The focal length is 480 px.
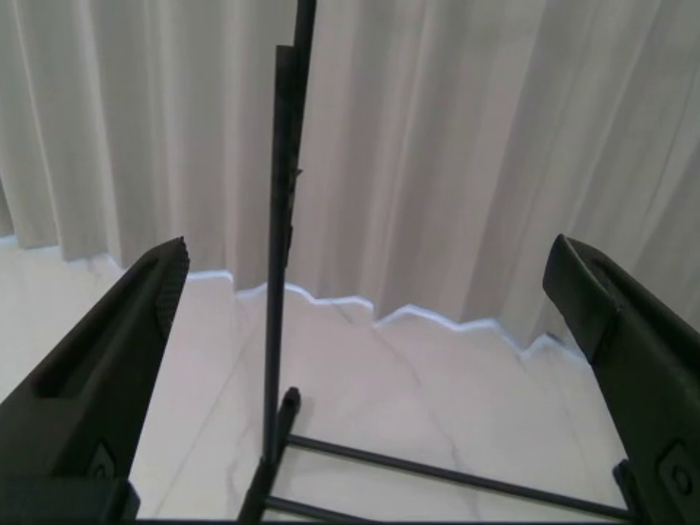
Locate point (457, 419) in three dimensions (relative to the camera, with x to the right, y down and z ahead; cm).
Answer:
(24.0, 35.2, 107.2)

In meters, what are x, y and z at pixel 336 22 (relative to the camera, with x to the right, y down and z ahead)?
(-0.032, -0.538, 1.060)

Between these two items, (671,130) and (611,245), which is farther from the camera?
(611,245)

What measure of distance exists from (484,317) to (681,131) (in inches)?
25.27

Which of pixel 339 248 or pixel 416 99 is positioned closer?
pixel 416 99

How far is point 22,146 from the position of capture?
4.122ft

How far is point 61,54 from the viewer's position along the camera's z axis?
1134 millimetres

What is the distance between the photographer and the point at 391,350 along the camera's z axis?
1250 millimetres

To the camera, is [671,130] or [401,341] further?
[401,341]

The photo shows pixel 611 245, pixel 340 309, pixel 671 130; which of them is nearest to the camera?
pixel 671 130

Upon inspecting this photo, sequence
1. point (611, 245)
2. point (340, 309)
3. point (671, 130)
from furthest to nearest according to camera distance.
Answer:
point (340, 309)
point (611, 245)
point (671, 130)

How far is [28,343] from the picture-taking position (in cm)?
106.7

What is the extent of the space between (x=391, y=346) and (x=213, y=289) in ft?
1.749

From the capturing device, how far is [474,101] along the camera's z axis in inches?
43.95

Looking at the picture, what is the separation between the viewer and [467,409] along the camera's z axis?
110.5cm

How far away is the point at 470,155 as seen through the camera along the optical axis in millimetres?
1177

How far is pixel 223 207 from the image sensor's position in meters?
1.302

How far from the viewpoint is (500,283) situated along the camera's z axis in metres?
1.328

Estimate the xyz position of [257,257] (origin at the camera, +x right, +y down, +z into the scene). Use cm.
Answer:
(-26.5, -1.4, 134.9)

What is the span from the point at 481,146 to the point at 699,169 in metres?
0.477

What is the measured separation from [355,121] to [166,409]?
0.781 metres

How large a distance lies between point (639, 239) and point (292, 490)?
3.216 feet

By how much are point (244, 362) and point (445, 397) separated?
0.485 m
